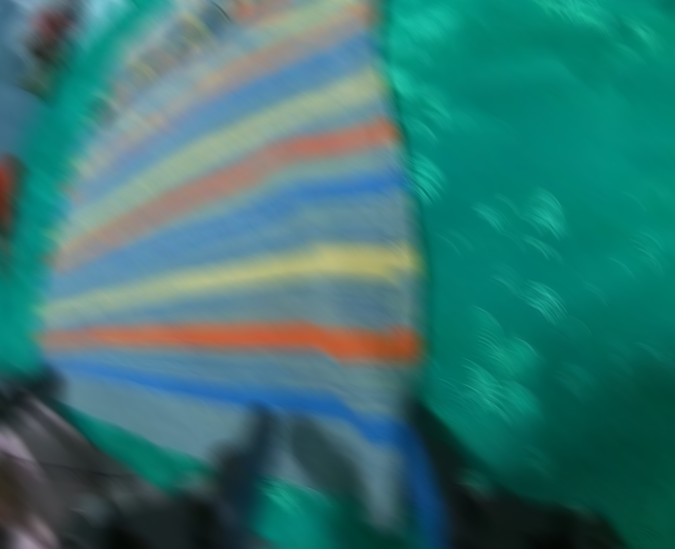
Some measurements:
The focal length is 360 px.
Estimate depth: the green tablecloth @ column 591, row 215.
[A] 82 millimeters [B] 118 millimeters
[A]
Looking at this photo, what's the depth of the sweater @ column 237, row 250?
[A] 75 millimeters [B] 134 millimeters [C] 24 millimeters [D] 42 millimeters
[B]
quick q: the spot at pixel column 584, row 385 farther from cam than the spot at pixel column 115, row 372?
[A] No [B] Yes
[A]
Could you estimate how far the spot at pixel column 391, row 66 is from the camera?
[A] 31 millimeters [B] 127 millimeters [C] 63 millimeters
[B]
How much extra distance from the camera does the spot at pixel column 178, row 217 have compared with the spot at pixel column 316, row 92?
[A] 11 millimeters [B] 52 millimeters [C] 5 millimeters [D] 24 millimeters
[D]
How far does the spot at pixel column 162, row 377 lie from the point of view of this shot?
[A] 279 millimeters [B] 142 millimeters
[B]
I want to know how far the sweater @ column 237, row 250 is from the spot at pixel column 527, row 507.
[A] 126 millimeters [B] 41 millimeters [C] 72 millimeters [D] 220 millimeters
[A]
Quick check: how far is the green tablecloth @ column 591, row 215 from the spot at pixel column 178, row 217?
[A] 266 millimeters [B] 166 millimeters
[B]
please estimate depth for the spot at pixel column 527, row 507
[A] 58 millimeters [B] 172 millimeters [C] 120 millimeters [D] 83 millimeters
[A]
